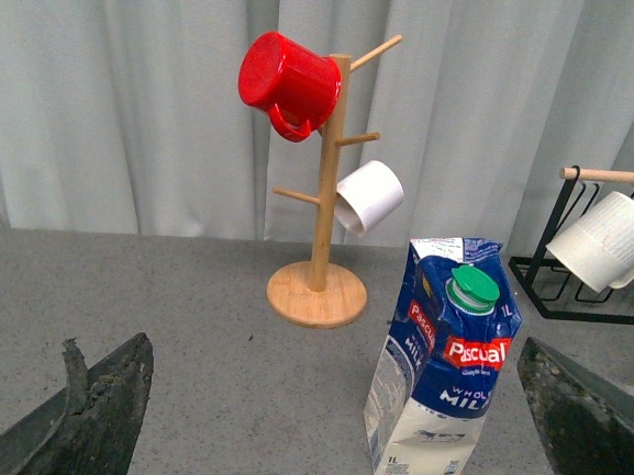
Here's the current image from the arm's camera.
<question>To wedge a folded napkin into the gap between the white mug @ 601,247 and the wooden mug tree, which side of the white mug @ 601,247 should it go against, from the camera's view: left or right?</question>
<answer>Left</answer>
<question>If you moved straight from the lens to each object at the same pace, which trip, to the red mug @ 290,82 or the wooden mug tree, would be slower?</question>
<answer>The wooden mug tree</answer>
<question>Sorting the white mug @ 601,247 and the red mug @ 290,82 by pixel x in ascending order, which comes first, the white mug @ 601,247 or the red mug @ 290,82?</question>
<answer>The red mug</answer>
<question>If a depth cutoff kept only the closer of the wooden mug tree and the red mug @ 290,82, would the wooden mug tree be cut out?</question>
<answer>Yes</answer>
